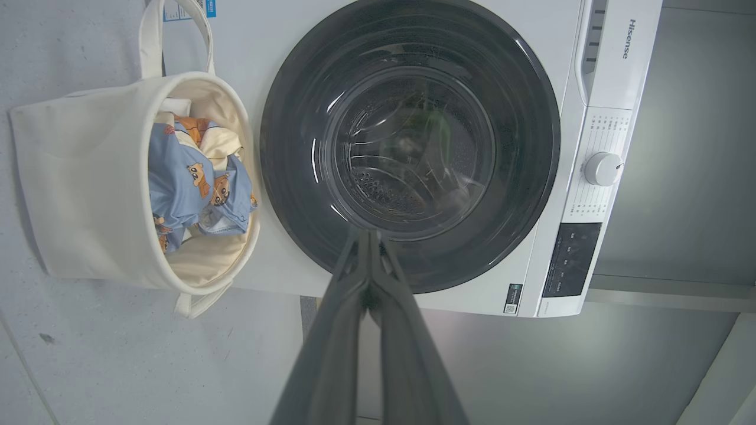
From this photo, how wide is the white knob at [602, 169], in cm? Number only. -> 5.2
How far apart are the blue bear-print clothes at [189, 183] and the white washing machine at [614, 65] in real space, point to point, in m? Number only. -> 0.619
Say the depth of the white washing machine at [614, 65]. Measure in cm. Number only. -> 42.1
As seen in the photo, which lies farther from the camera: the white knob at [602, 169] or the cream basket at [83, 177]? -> white knob
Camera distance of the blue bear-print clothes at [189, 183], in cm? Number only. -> 34.7
